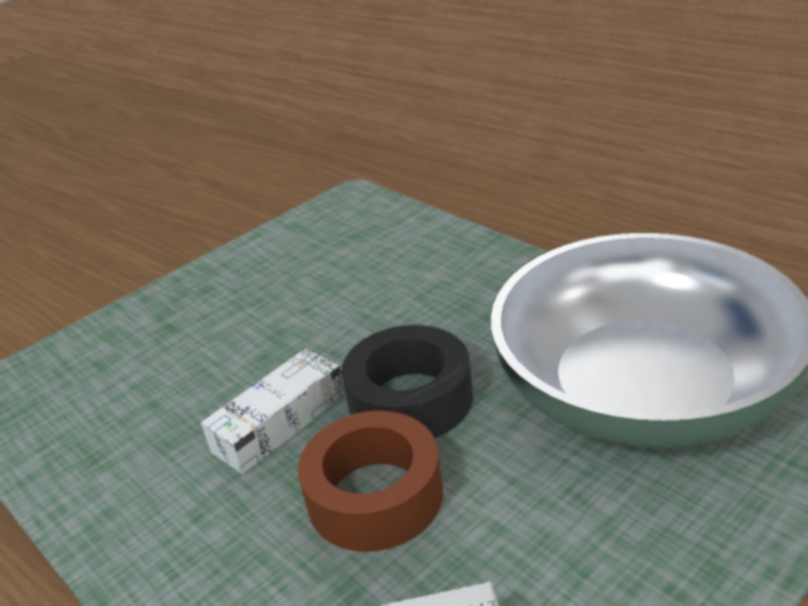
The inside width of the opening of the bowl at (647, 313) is 11.1cm.
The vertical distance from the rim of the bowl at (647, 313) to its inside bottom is 2.9cm.
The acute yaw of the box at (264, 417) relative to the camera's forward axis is 47°.
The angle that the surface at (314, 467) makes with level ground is 1°.
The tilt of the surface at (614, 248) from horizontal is 86°.
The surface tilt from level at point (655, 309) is 27°.
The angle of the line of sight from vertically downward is 56°.
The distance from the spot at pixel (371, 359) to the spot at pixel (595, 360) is 9.1cm.
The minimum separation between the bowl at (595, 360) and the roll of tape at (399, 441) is 3.7cm.
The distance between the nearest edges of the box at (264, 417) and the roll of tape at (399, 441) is 2.4cm.
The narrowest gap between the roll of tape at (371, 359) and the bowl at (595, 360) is 1.1cm.
